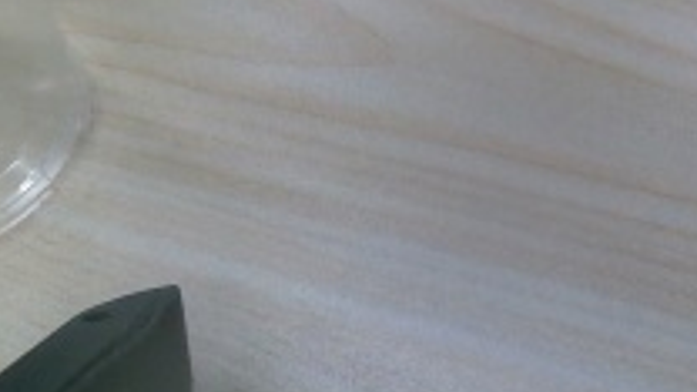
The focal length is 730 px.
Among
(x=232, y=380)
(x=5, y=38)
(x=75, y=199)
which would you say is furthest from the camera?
(x=5, y=38)

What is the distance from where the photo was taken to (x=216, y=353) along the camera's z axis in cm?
10.9

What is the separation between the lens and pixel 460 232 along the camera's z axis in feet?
0.376

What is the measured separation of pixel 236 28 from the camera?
0.476 feet

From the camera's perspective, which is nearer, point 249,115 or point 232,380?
point 232,380

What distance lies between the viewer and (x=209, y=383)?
0.107 m

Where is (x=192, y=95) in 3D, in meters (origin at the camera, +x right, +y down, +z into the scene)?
(-0.027, -0.017, 0.137)

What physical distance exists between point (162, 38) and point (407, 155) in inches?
2.11

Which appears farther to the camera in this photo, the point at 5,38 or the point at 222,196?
the point at 5,38

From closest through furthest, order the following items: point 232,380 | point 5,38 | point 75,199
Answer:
point 232,380
point 75,199
point 5,38

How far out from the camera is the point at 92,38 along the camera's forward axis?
148mm

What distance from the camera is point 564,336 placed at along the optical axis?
0.103 meters

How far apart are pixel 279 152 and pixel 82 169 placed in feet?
0.109

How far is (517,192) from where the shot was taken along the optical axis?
0.117m

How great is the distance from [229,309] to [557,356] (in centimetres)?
5.0

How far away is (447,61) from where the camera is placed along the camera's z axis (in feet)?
0.441

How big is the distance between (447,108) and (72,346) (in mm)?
76

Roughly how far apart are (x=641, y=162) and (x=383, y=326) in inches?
2.02

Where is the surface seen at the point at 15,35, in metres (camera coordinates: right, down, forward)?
(-0.061, -0.029, 0.151)

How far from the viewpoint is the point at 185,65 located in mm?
142

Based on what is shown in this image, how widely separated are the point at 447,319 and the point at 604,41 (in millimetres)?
63

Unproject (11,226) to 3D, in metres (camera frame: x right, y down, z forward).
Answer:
(-0.053, 0.005, 0.127)
